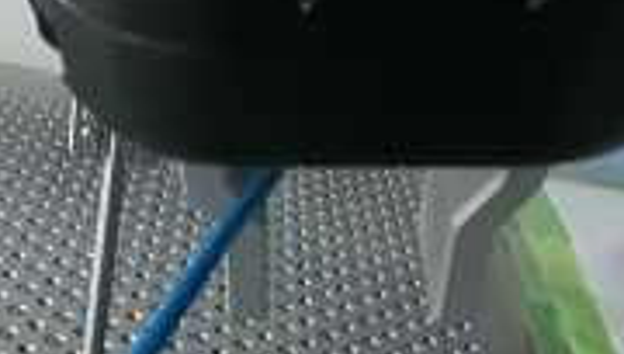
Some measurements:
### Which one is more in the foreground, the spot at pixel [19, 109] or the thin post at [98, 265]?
thin post at [98, 265]

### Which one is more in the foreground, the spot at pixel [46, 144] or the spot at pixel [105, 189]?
spot at pixel [105, 189]

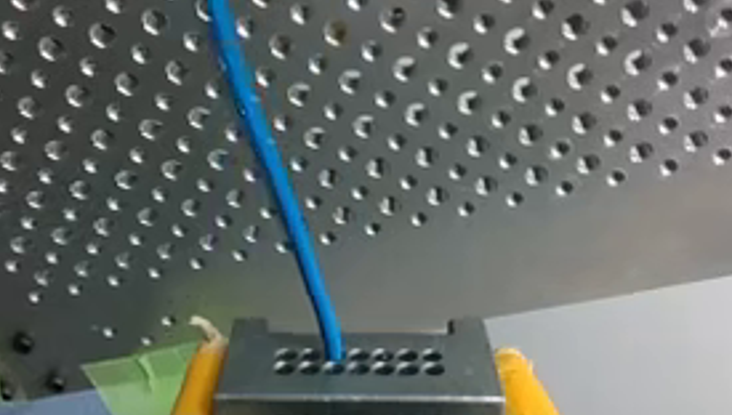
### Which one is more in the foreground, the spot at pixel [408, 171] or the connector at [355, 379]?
connector at [355, 379]

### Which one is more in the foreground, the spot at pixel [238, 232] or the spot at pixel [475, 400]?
spot at pixel [475, 400]

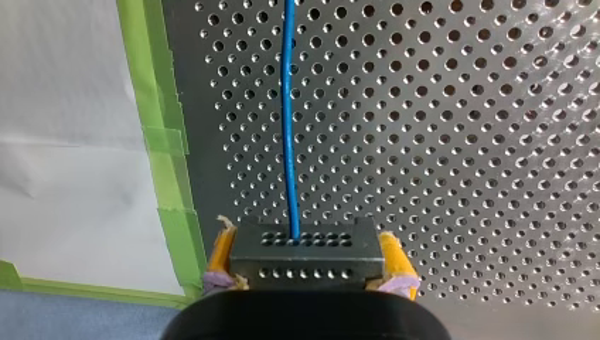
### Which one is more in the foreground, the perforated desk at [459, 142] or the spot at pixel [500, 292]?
perforated desk at [459, 142]

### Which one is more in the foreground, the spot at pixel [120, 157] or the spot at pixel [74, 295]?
spot at pixel [120, 157]

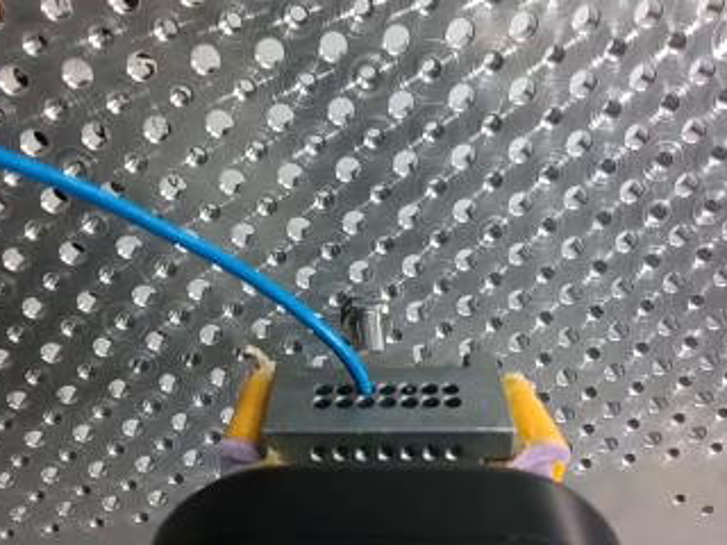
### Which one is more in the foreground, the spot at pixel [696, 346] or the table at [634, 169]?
table at [634, 169]

